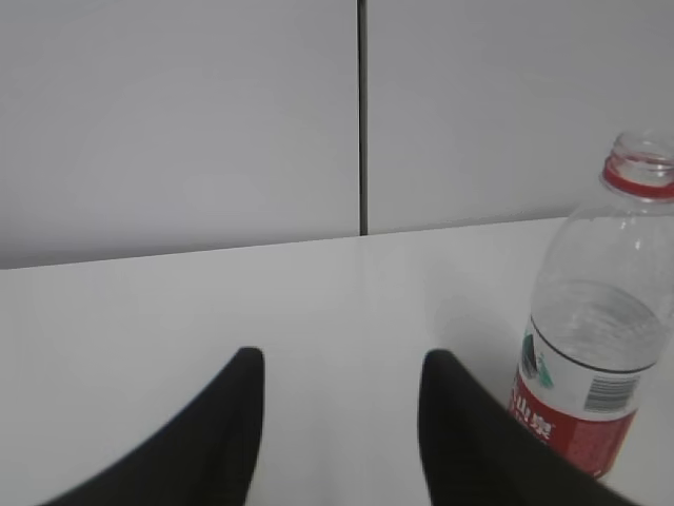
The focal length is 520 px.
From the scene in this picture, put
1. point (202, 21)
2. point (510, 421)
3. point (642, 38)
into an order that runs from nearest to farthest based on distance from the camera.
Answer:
point (510, 421) < point (202, 21) < point (642, 38)

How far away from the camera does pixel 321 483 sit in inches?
12.49

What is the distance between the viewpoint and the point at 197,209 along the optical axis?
0.532 m

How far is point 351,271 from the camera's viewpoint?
49.9 centimetres

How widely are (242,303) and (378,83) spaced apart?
0.234 m

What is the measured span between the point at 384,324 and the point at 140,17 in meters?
0.322

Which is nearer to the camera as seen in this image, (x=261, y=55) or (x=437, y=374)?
(x=437, y=374)

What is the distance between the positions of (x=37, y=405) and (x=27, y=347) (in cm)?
6.9

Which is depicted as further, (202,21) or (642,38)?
(642,38)

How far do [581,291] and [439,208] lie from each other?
33.4 centimetres

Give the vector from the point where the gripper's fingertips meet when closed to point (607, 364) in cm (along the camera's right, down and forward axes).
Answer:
(11.7, 2.5, 11.1)

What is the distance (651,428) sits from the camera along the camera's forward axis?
1.122 ft

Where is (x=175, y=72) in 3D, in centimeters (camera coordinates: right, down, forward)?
(-14.1, -14.2, 45.3)

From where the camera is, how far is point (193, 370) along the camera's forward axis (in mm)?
399

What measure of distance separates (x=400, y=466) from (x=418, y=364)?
0.088 metres

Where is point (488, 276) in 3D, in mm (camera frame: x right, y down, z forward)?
(141, 39, 485)

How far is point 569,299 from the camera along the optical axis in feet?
0.775

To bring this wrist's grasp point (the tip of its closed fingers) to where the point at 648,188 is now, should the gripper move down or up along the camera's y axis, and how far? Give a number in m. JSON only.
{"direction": "up", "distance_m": 0.050}

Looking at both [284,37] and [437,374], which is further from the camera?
[284,37]

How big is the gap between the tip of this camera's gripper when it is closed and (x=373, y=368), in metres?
0.283

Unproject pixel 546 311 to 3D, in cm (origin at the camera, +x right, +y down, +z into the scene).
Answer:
(9.9, 3.6, 24.7)

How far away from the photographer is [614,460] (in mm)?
279

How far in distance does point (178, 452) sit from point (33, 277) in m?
0.508

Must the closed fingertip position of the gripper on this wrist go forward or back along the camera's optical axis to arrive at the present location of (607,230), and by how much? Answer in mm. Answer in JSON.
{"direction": "forward", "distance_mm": 100}

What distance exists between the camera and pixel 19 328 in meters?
0.445

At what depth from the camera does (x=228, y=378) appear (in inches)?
3.91

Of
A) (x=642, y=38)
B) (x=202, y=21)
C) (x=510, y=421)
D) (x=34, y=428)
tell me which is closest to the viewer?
(x=510, y=421)
